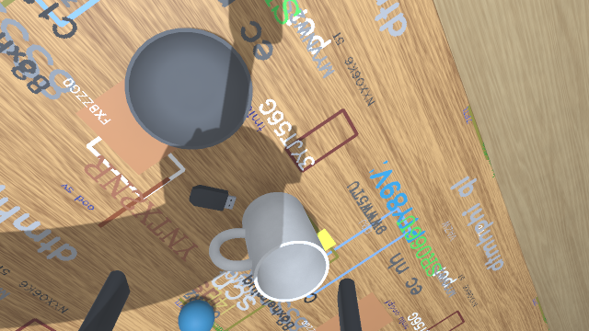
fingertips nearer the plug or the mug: The mug.
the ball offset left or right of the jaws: 8.8 cm to the left.
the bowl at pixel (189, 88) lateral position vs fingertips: 7.5 cm to the left.
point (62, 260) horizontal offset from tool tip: 21.3 cm to the left.
